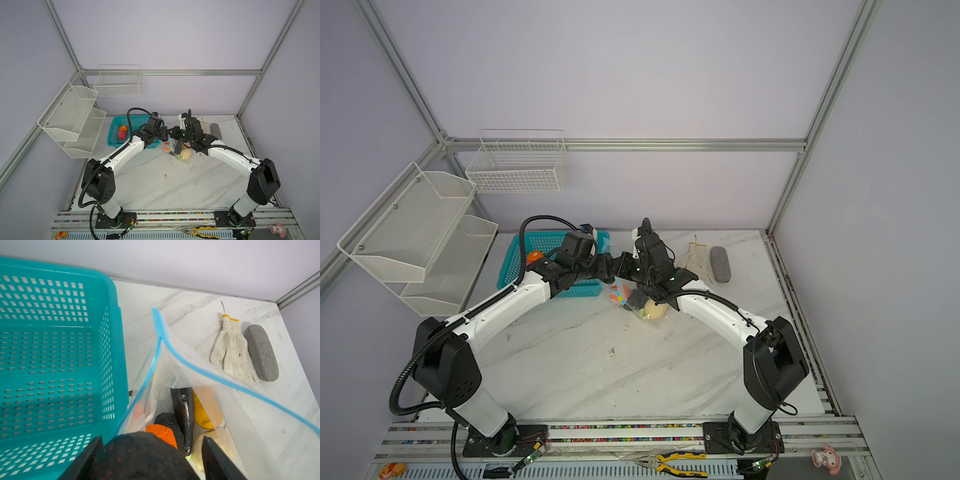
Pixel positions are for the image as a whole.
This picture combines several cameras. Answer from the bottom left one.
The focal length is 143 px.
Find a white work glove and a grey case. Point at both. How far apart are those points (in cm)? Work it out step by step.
White work glove: at (230, 350), depth: about 38.8 cm
Grey case: at (261, 352), depth: about 39.5 cm
Gap in the image plane: about 9.0 cm
Depth gap = 39.5 - 38.8 = 0.7 cm
Straight-line distance = sqrt(gap in the image plane^2 + depth gap^2) = sqrt(9.0^2 + 0.7^2) = 9.0 cm
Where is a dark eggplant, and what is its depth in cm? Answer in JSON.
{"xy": [184, 411], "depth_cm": 26.4}
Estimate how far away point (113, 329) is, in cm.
20.7
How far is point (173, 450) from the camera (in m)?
0.076
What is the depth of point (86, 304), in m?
0.261
